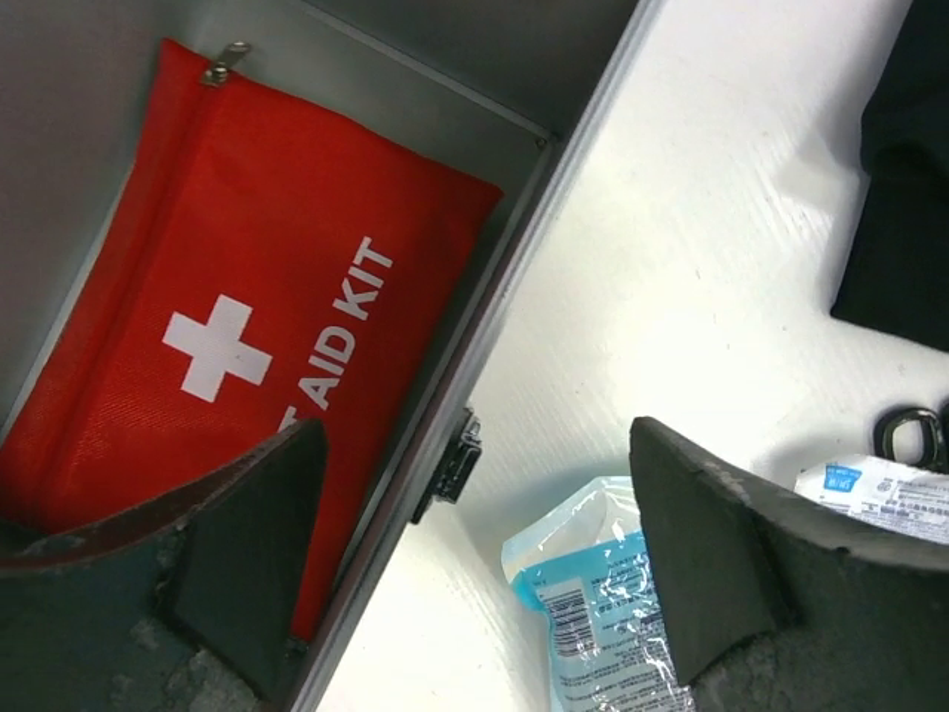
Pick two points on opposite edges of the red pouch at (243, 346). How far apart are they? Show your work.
True span ≈ 12.4 cm
Opposite edges: (87, 279), (396, 412)
Span in pixels = sqrt((396 - 87)^2 + (412 - 279)^2) = 336 px
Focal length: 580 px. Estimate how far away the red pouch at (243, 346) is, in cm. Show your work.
Distance = focal length * true span / span in pixels = 580 * 12.4 / 336 = 21.4 cm
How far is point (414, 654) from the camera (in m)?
0.248
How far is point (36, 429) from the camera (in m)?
0.211
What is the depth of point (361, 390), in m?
0.210
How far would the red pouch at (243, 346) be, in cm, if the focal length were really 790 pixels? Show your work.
Distance = focal length * true span / span in pixels = 790 * 12.4 / 336 = 29.2 cm
